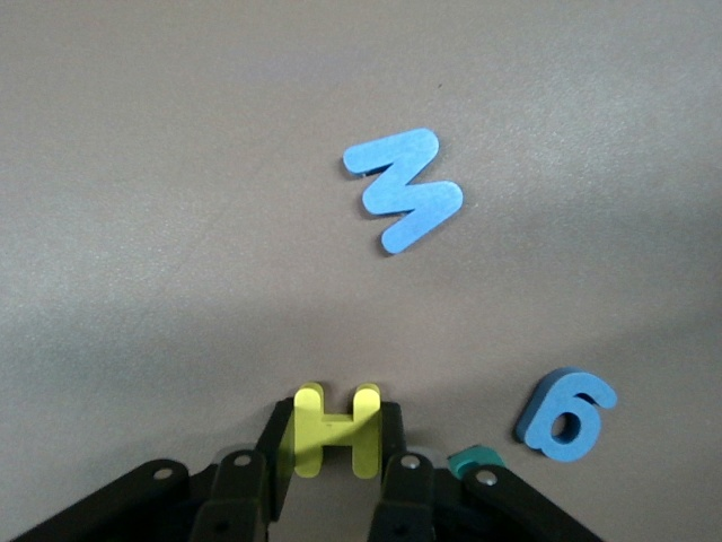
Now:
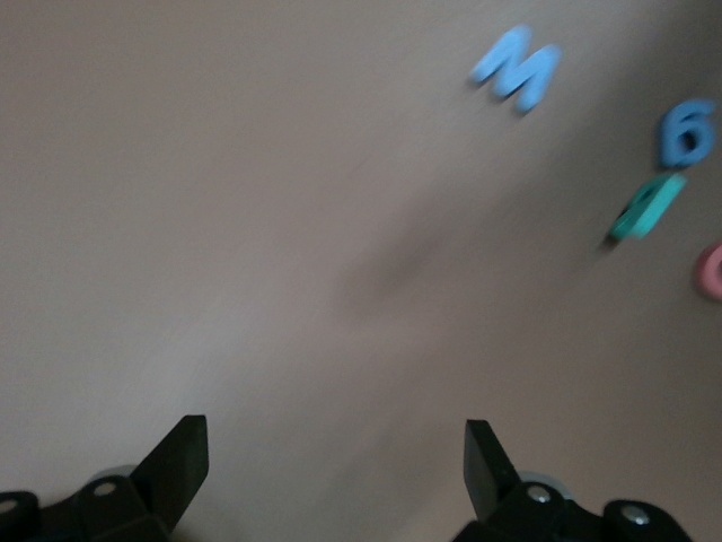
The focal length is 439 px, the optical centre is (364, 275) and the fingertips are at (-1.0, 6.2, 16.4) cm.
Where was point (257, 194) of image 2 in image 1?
out of view
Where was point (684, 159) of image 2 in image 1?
[548, 447]
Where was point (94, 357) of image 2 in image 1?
out of view
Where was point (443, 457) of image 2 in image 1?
out of view
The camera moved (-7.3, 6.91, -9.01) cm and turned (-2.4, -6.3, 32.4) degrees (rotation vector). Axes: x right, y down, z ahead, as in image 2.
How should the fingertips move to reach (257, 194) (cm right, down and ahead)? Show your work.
In image 1: out of view, so can't triangulate
Depth by eye: about 25.7 cm
Right of the camera = (x - centre x) * depth / focal length = (257 - 364) * 25.7 / 439 = -6.3 cm
Down from the camera = (y - centre y) * depth / focal length = (194 - 275) * 25.7 / 439 = -4.7 cm
Offset = (right, down, depth) - fingertips = (-6.3, -4.7, 25.7) - (-1.0, 6.2, 16.4) = (-5.3, -10.9, 9.3) cm
Between the fingers? no
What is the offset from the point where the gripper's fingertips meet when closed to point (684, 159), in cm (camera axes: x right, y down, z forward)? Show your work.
In image 1: (548, 447)
Lens distortion: small
Without the rotation = (548, 447) rotated by (2.4, 6.3, -32.4) degrees = (667, 292)
Shift in y = 292 - 159 = 133 px
Pixels from centre = 292 - 275 = 17 px
Depth = (focal length * move down - pixels from centre * move ahead) / shift = (439 * 6.91 - 17 * (-9.01)) / 133 = (3033.49 - (-153.17)) / 133 = 3186.66 / 133 = 24.0 cm
Right of the camera: about 17.7 cm
Down from the camera: about -6.4 cm
Offset = (right, down, depth) - fingertips = (17.7, -6.4, 24.0) - (-1.0, 6.2, 16.4) = (18.7, -12.6, 7.6) cm
Between the fingers? no
